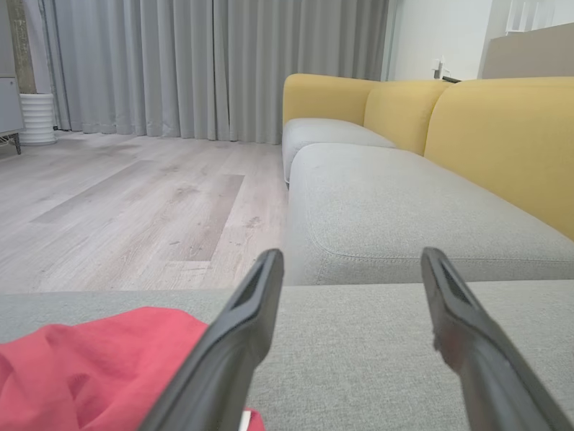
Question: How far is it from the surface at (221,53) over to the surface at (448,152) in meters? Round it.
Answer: Approx. 2.6 m.

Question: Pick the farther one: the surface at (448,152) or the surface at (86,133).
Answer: The surface at (86,133).

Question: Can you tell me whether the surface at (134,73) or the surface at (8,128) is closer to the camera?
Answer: The surface at (8,128).

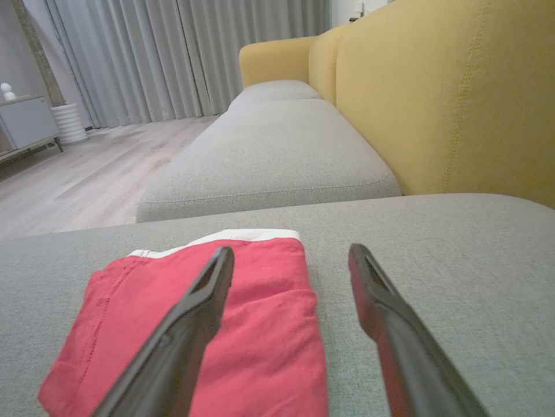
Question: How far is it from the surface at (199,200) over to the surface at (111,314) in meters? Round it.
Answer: Approx. 0.4 m.

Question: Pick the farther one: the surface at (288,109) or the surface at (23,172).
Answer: The surface at (23,172).

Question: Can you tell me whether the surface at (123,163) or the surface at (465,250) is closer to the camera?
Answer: The surface at (465,250).

